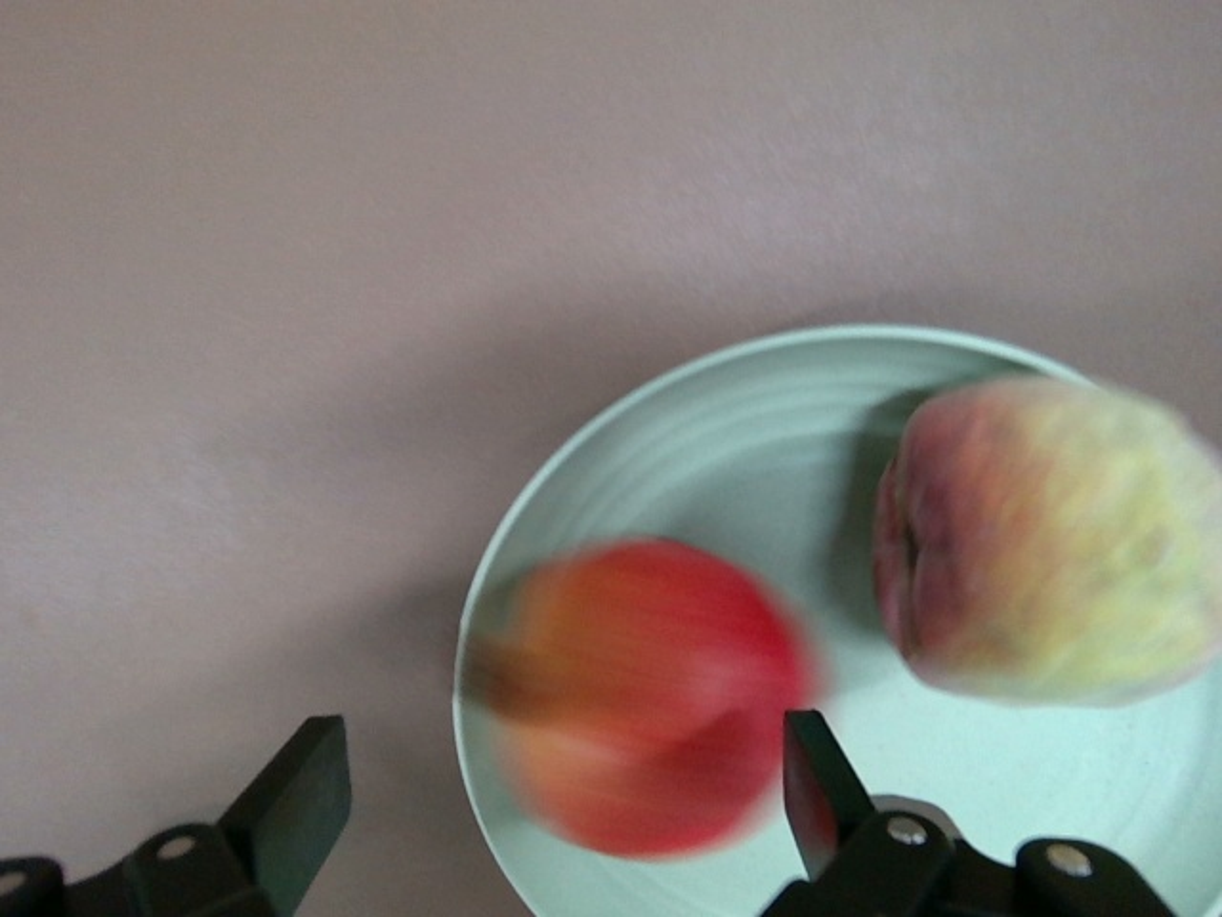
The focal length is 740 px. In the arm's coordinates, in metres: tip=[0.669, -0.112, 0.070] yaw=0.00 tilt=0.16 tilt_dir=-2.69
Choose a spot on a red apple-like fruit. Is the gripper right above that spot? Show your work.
Red apple-like fruit: pixel (650, 692)
Going straight down, the gripper lands at: (579, 697)
Error right in the image ~ 0.017 m
Error up in the image ~ 0.002 m
Image right, in the arm's axes = (cos(yaw), sin(yaw)) = (cos(0.00), sin(0.00)) = (1.000, 0.000)
Image up, in the arm's axes = (-sin(yaw), cos(yaw)) = (0.000, 1.000)
Move = error right * image right + error up * image up = 0.017 * (1.000, 0.000) + 0.002 * (0.000, 1.000) = (0.017, 0.002) m
New position = tip + move = (0.669, -0.112) + (0.017, 0.002) = (0.686, -0.110) m
Distance to move = sqrt(0.017**2 + 0.002**2) = 0.017 m
Lined up (within 0.02 m)? 0.017 < 0.02, so yes
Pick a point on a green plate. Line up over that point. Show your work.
Green plate: pixel (762, 430)
Going straight down, the gripper lands at: (579, 697)
Error right in the image ~ 0.045 m
Error up in the image ~ 0.058 m
Image right, in the arm's axes = (cos(yaw), sin(yaw)) = (cos(0.00), sin(0.00)) = (1.000, 0.000)
Image up, in the arm's axes = (-sin(yaw), cos(yaw)) = (0.000, 1.000)
Move = error right * image right + error up * image up = 0.045 * (1.000, 0.000) + 0.058 * (0.000, 1.000) = (0.045, 0.058) m
New position = tip + move = (0.669, -0.112) + (0.045, 0.058) = (0.714, -0.054) m
Distance to move = sqrt(0.045**2 + 0.058**2) = 0.073 m
Lined up already (within 0.02 m)? 0.073 >= 0.02, so no
